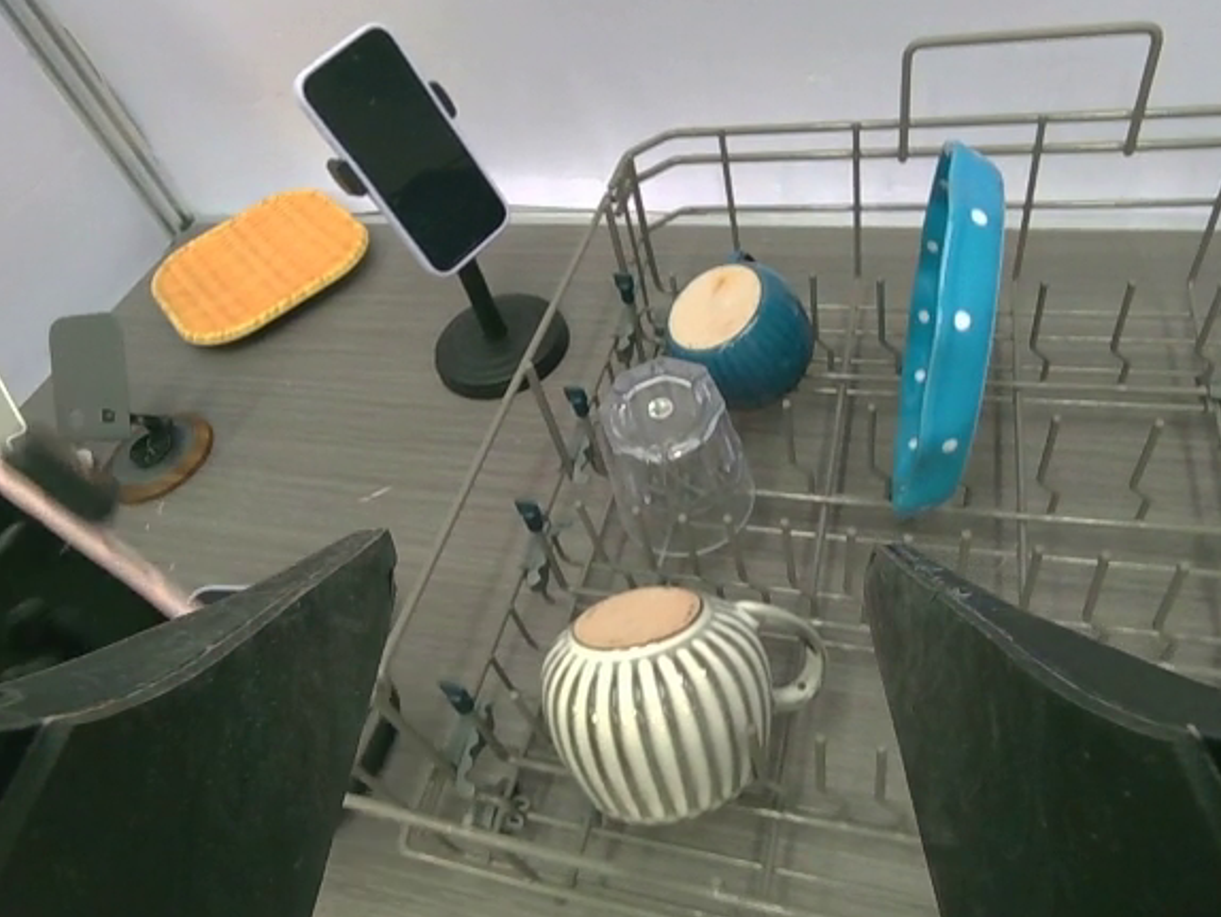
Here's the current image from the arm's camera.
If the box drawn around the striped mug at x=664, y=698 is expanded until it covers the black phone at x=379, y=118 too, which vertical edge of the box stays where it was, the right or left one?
right
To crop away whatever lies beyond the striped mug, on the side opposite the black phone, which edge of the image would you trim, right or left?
right
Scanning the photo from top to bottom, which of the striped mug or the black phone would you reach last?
the striped mug
